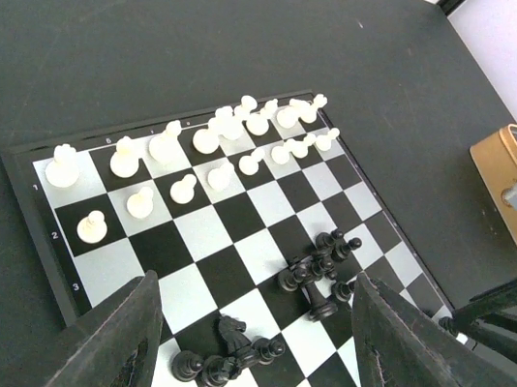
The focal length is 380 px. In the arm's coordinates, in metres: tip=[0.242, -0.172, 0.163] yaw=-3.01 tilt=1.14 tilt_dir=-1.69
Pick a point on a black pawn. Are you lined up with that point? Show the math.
Black pawn: pixel (187, 365)
Going straight down, the gripper lands at: (124, 370)
Error right in the image ≈ 0.025 m
Error up in the image ≈ 0.002 m
Image right, in the arm's axes = (cos(yaw), sin(yaw)) = (cos(-3.01), sin(-3.01)) = (-0.991, -0.131)
Image up, in the arm's axes = (-sin(yaw), cos(yaw)) = (0.131, -0.991)
Move = error right × image right + error up × image up = 0.025 × (-0.991, -0.131) + 0.002 × (0.131, -0.991) = (-0.025, -0.005) m
Goal = tip + move = (0.242, -0.172) + (-0.025, -0.005) = (0.217, -0.177) m
Distance to move = √((-0.025)² + (-0.005)²) = 0.025 m
Lined up (within 0.02 m)? 0.025 ≥ 0.02, so no
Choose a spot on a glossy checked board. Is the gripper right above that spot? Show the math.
Glossy checked board: pixel (217, 249)
Going straight down, the gripper lands at: (124, 370)
Error right in the image ≈ 0.041 m
Error up in the image ≈ 0.074 m
Image right, in the arm's axes = (cos(yaw), sin(yaw)) = (cos(-3.01), sin(-3.01)) = (-0.991, -0.131)
Image up, in the arm's axes = (-sin(yaw), cos(yaw)) = (0.131, -0.991)
Move = error right × image right + error up × image up = 0.041 × (-0.991, -0.131) + 0.074 × (0.131, -0.991) = (-0.031, -0.079) m
Goal = tip + move = (0.242, -0.172) + (-0.031, -0.079) = (0.211, -0.251) m
Distance to move = √((-0.031)² + (-0.079)²) = 0.085 m
Lined up (within 0.02 m)? 0.085 ≥ 0.02, so no
